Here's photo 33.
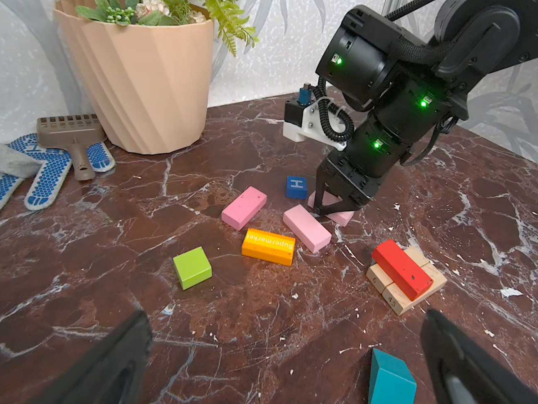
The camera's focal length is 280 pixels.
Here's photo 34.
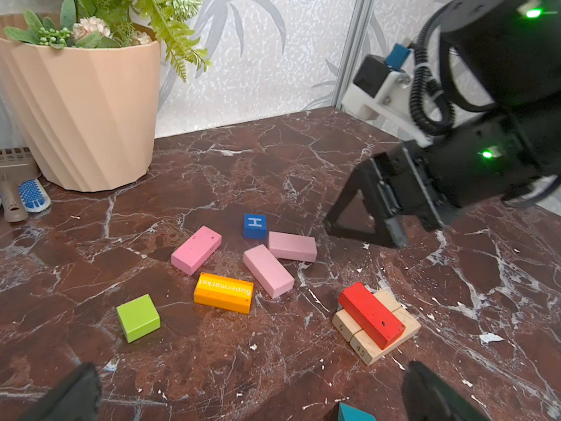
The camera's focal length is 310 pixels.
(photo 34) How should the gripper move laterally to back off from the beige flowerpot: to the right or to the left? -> right
